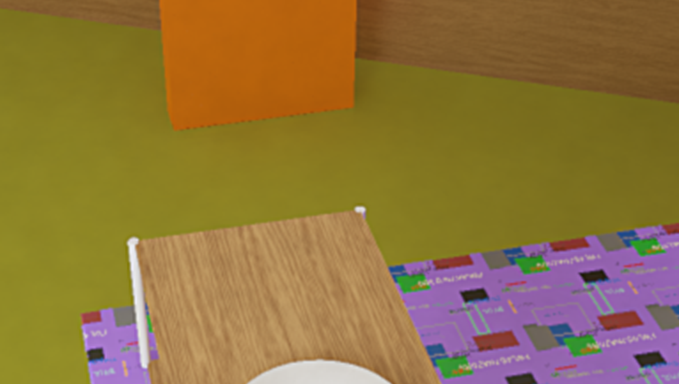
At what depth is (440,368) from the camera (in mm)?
1705

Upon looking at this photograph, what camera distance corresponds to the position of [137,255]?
155.6 centimetres

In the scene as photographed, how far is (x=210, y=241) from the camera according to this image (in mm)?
1582

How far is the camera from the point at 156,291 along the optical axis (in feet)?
4.924

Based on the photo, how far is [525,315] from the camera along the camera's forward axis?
1798 millimetres

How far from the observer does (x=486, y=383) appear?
168.4 cm

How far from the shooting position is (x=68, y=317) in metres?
2.896

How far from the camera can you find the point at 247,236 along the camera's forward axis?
5.225ft

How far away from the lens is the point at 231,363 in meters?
1.400
